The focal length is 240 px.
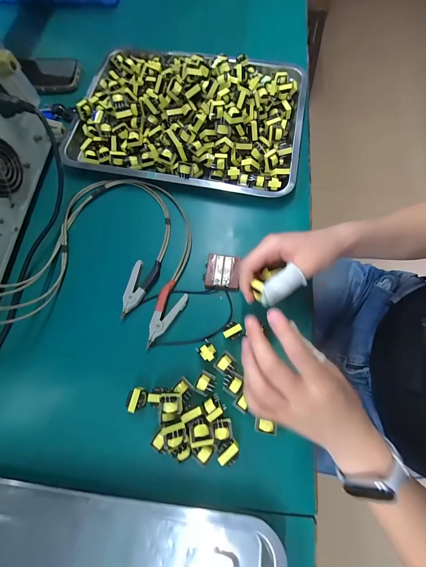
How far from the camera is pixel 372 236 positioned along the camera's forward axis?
301 mm

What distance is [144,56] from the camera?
458 millimetres

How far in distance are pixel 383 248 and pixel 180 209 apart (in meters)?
0.295

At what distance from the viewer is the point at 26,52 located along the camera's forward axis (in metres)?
0.742

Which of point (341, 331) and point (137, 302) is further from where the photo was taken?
point (341, 331)

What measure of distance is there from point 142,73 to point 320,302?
52.4 cm

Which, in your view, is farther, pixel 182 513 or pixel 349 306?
pixel 349 306

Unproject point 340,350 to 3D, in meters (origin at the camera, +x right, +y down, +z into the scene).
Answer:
(0.228, 0.118, 0.430)

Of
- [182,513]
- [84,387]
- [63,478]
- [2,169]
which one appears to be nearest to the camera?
[182,513]

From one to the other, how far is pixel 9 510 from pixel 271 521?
288 mm

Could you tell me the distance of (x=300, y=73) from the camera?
1.356ft

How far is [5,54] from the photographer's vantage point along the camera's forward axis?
0.303m

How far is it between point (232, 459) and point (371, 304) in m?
0.336

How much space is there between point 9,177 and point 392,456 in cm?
56.8

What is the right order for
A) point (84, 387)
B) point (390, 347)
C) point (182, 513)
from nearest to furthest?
point (182, 513), point (390, 347), point (84, 387)

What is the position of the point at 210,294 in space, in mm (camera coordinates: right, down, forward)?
(-2, 15, 353)

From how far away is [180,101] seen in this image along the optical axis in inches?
14.47

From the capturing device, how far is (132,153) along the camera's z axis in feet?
1.345

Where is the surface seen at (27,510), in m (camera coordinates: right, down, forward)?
(-0.201, 0.248, 0.287)

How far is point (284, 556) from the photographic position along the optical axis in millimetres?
250

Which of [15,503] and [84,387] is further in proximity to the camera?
[84,387]

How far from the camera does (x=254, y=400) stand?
231 millimetres

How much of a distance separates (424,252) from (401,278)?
113 millimetres
